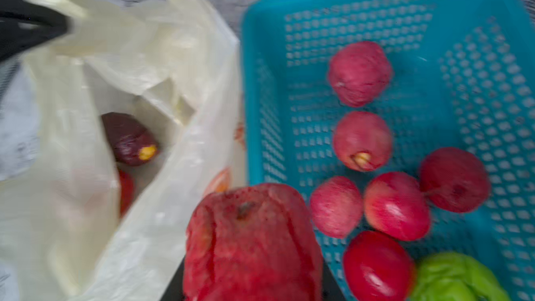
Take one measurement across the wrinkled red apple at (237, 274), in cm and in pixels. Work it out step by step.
Actual size: about 3.4 cm
Opposite edges: (184, 274), (322, 274)
Size in the image = 322 - 184 = 138 px
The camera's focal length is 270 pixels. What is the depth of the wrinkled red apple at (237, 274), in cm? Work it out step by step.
Depth = focal length * actual size / size in the image = 270 * 3.4 / 138 = 6.7 cm
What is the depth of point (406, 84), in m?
0.342
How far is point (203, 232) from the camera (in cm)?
7.0
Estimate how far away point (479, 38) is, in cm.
27.5
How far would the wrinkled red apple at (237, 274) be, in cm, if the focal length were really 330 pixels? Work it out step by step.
Depth = focal length * actual size / size in the image = 330 * 3.4 / 138 = 8.1 cm
